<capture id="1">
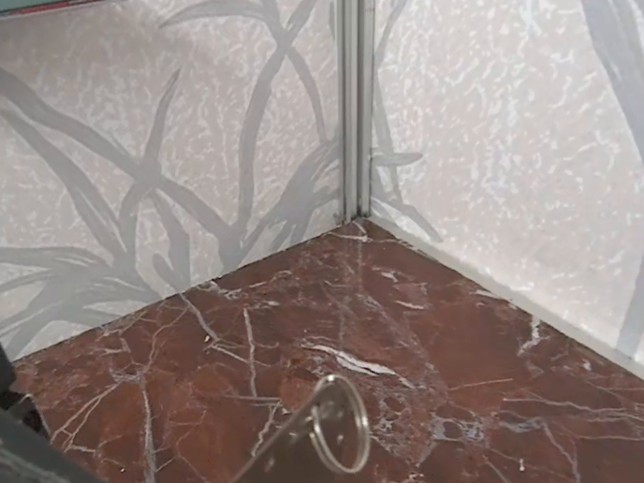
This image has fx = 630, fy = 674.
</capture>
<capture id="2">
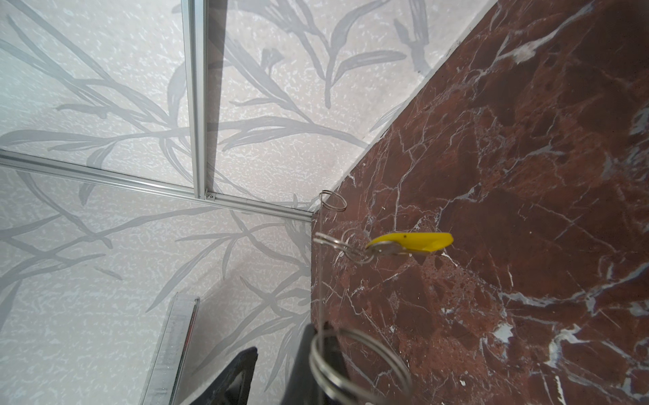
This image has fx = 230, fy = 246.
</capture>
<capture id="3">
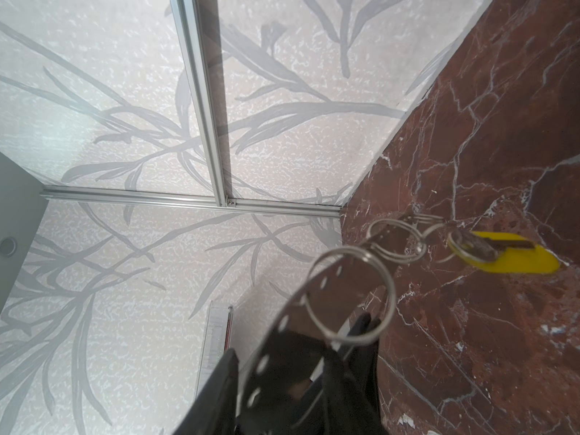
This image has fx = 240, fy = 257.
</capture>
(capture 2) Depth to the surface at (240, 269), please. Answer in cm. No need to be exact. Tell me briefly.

It's 74 cm away.

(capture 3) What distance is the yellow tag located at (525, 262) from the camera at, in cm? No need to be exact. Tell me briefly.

Its depth is about 25 cm.

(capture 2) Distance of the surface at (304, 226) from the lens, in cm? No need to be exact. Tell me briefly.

I'd estimate 90 cm.

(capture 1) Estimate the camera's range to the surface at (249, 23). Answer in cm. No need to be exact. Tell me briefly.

Depth: 76 cm.

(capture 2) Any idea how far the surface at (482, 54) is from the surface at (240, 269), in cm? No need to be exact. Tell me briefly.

They're about 75 cm apart.

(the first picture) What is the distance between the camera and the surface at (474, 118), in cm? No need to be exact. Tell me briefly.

The camera is 74 cm from the surface at (474, 118).

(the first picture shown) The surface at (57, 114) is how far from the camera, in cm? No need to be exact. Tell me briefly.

66 cm.

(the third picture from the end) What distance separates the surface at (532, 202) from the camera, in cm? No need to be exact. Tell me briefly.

71 cm or so.

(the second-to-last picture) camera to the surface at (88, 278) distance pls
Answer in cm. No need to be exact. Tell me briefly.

Around 59 cm.

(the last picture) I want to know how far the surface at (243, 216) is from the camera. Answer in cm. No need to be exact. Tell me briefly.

The surface at (243, 216) sits about 82 cm away.

